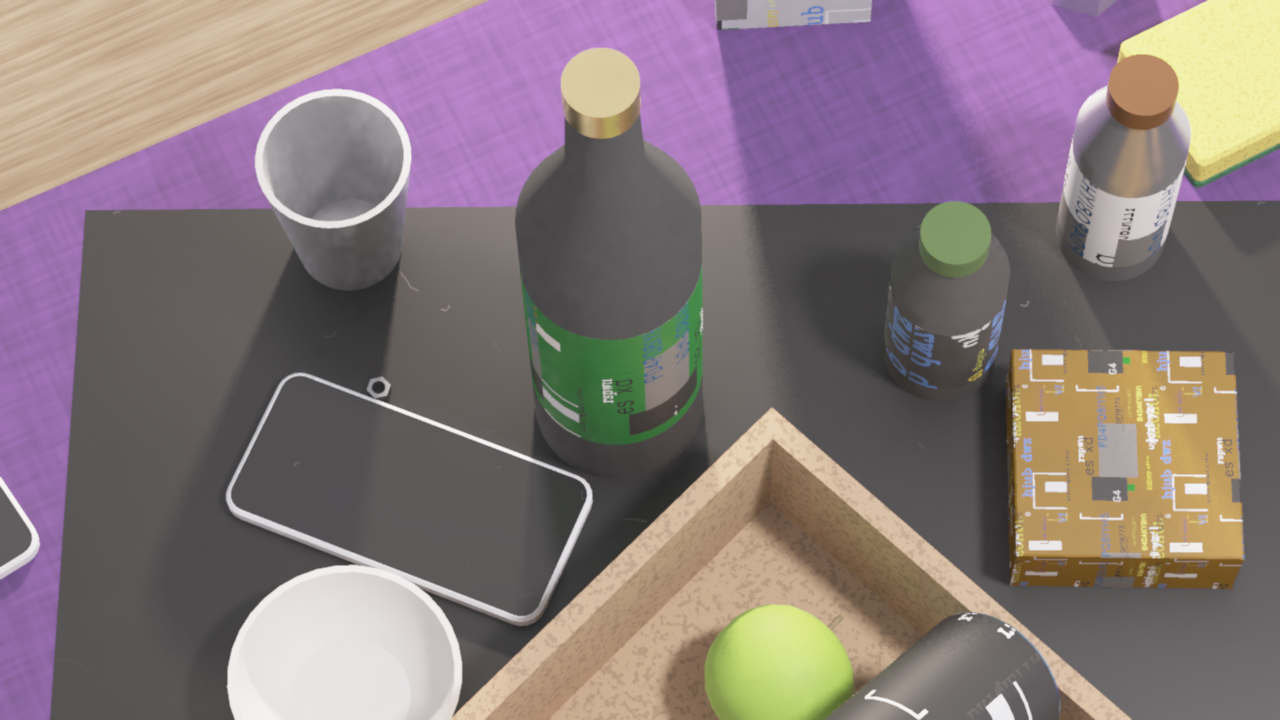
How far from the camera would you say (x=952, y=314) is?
157.3 cm

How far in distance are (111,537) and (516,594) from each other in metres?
0.185

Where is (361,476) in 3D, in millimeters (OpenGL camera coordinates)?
(-124, -52, -1634)

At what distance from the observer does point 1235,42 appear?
1698 millimetres

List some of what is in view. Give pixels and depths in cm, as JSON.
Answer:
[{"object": "bottle", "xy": [946, 304], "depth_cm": 157.0}]

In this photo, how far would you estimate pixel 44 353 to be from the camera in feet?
5.483

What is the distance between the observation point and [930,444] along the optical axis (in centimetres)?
164.5

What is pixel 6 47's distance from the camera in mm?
2588

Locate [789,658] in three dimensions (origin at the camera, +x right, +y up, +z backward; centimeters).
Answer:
(6.3, -12.5, -153.3)

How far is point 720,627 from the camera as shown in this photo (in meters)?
1.607

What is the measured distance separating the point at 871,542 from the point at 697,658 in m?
0.098

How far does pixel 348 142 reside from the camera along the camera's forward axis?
65.22 inches

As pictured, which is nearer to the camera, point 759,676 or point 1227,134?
point 759,676

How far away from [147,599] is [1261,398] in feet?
1.664

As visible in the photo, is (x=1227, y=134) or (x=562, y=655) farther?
(x=1227, y=134)

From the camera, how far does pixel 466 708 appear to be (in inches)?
59.77

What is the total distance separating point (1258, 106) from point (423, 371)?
402 mm
